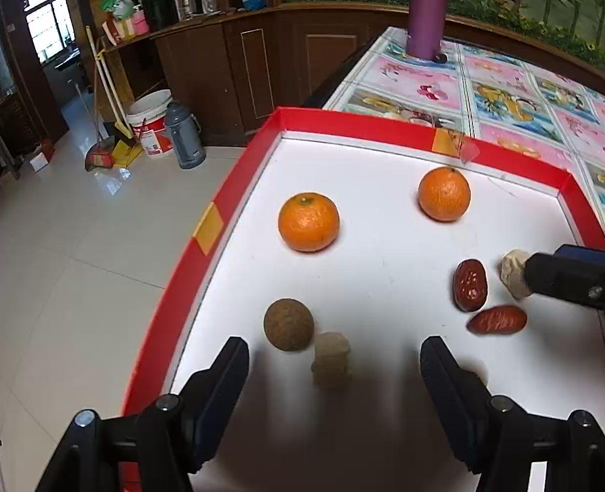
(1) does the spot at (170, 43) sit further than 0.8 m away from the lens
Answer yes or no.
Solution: Yes
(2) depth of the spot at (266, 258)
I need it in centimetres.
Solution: Approximately 17 cm
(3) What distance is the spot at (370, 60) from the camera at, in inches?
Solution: Approximately 15 in
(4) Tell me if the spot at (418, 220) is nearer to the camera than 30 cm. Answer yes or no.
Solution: Yes
